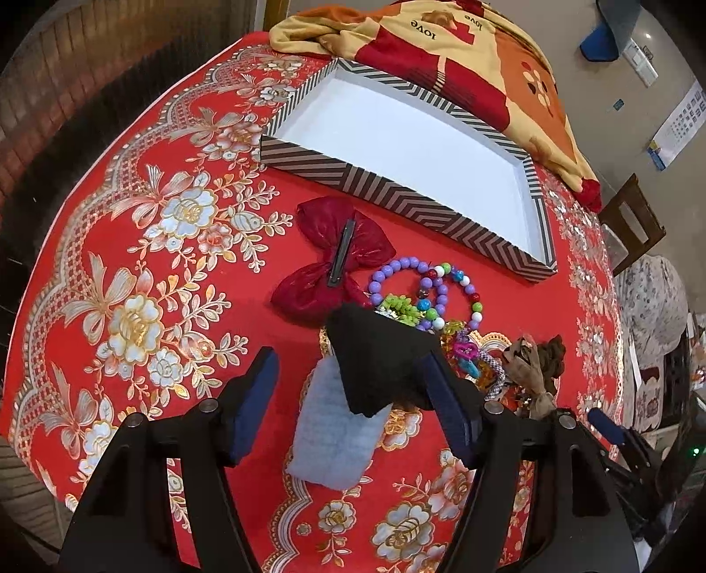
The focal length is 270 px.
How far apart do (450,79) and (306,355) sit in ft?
1.47

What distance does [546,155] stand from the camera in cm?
37.1

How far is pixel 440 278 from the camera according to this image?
0.22 metres

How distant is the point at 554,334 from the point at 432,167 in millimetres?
247

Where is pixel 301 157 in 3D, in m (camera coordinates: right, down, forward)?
(-0.040, -0.109, 0.205)

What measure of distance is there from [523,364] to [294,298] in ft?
0.62

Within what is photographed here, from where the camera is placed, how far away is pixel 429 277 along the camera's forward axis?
0.21 meters

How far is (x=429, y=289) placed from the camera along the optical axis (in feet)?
0.73

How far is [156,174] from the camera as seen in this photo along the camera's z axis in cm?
19.5

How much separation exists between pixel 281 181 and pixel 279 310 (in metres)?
0.12

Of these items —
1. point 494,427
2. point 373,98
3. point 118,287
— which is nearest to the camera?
point 494,427

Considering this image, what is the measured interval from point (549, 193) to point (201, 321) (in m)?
0.54

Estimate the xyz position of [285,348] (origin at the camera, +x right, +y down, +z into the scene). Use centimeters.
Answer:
(-4.4, 4.0, 17.9)

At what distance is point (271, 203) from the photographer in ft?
0.70

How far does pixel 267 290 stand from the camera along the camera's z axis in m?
0.19

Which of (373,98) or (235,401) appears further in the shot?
(373,98)

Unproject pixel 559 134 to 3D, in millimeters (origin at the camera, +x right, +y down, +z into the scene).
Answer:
(464, -343, 392)

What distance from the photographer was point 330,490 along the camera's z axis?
15.1 cm

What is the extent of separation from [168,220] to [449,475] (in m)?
0.31

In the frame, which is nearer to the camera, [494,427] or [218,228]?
[494,427]

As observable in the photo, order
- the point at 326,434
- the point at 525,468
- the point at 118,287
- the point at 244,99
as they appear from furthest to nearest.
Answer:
1. the point at 244,99
2. the point at 525,468
3. the point at 118,287
4. the point at 326,434

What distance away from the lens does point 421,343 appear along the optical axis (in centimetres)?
13.0

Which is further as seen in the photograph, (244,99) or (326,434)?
(244,99)
